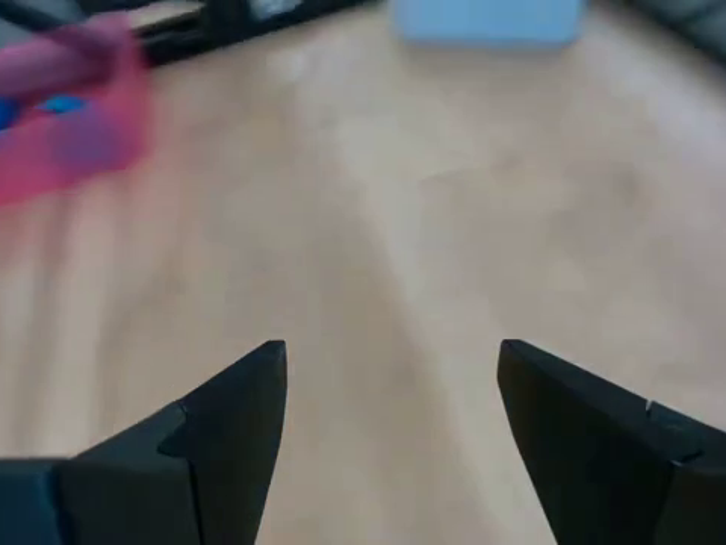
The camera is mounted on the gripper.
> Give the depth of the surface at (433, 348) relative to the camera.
about 28.1 cm
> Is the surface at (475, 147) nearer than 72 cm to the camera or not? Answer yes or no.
yes
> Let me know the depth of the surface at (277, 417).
about 9.4 cm
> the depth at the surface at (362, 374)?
about 27.7 cm
